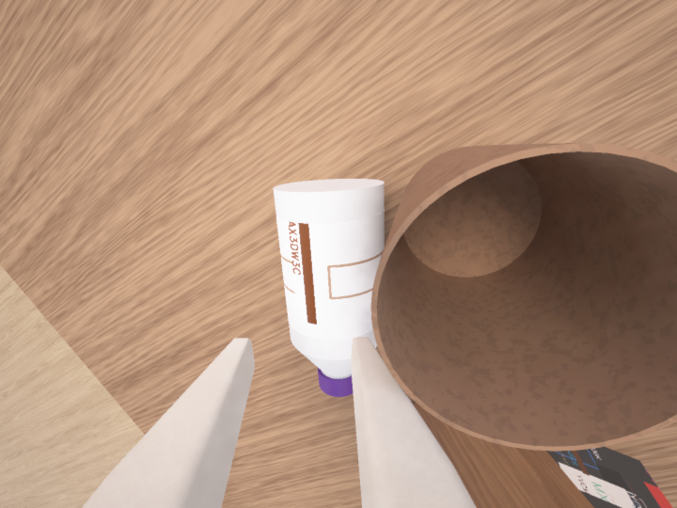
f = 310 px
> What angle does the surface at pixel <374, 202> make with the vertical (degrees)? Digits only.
25
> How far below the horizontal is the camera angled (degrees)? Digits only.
66
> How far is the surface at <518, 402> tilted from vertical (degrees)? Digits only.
0
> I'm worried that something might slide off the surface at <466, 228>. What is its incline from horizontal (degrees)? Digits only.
0
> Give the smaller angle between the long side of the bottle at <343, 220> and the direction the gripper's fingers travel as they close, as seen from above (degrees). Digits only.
86
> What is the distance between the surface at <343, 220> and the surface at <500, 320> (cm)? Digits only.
9
